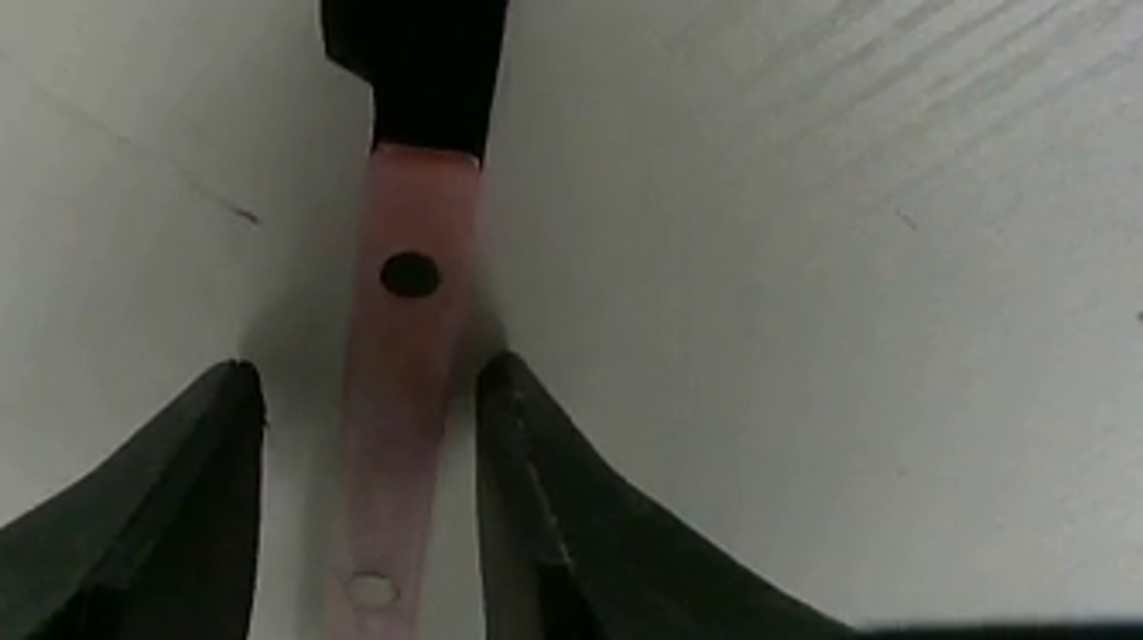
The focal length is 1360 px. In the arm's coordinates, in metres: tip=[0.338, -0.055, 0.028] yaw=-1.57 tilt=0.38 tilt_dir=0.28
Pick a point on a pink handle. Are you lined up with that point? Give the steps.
Pink handle: at (419, 200)
Spot straight below the gripper: (366, 386)
Offset right in the image ~ 0.006 m
Offset up in the image ~ 0.024 m
Image right, in the arm's axes = (cos(yaw), sin(yaw)) = (cos(-1.57), sin(-1.57)) = (0.001, -1.000)
Image up, in the arm's axes = (-sin(yaw), cos(yaw)) = (1.000, 0.001)
Move = offset right * image right + offset up * image up = 0.006 * (0.001, -1.000) + 0.024 * (1.000, 0.001) = (0.024, -0.006) m
New position = tip + move = (0.338, -0.055) + (0.024, -0.006) = (0.362, -0.061) m
Length of the move = sqrt(0.024**2 + (-0.006)**2) = 0.025 m
Lined up (within 0.02 m)? 0.025 >= 0.02, so no
